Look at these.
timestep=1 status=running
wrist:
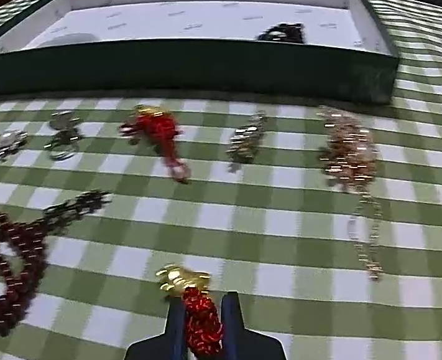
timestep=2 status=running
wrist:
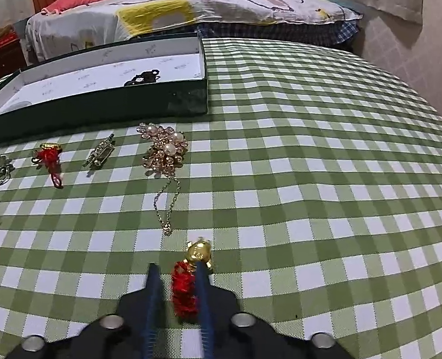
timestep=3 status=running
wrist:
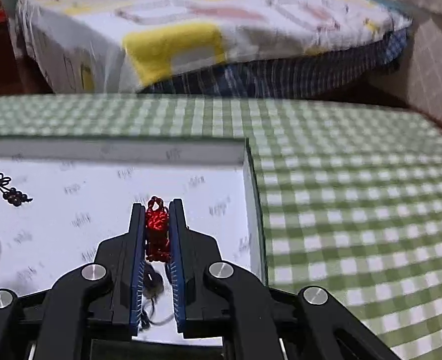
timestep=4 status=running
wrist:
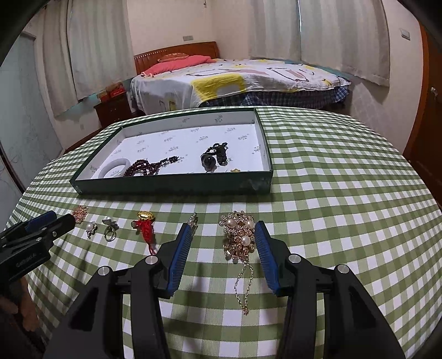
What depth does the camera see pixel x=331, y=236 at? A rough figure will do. Somewhere near 6 inches.
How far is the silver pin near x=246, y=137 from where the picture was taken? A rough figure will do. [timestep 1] The silver pin near x=246, y=137 sits about 8 inches away.
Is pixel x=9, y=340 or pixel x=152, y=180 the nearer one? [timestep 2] Going with pixel x=9, y=340.
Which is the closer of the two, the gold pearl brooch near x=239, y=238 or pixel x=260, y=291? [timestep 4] Pretty sure it's pixel x=260, y=291.
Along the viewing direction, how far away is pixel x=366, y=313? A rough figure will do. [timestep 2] Depth: 4 inches.
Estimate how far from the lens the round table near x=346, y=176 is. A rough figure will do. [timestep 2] Roughly 7 inches.
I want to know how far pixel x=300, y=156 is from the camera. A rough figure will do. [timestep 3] Somewhere near 14 inches.
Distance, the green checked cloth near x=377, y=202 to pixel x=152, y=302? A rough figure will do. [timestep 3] Estimated: 9 inches.
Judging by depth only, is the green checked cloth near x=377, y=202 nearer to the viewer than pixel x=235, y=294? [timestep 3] no
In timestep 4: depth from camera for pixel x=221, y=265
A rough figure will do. About 5 inches from the camera.
